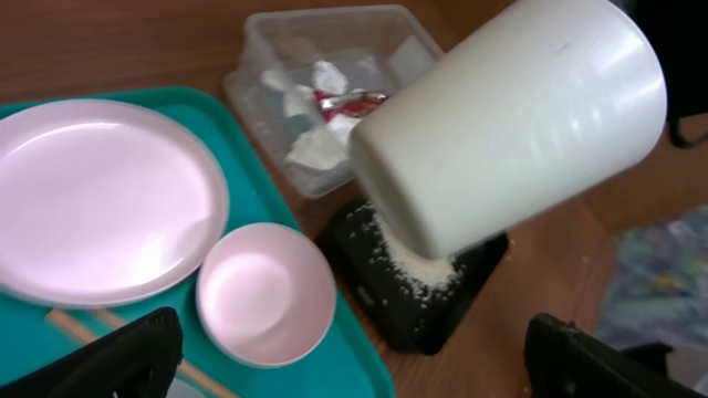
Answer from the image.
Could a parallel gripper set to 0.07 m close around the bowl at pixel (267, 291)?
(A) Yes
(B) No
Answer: B
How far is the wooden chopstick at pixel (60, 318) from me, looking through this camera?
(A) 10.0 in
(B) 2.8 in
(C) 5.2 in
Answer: A
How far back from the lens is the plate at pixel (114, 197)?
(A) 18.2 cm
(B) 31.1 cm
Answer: B
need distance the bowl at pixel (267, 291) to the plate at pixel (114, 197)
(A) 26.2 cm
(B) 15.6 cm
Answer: B
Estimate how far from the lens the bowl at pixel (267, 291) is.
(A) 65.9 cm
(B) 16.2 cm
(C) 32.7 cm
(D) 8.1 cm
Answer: C
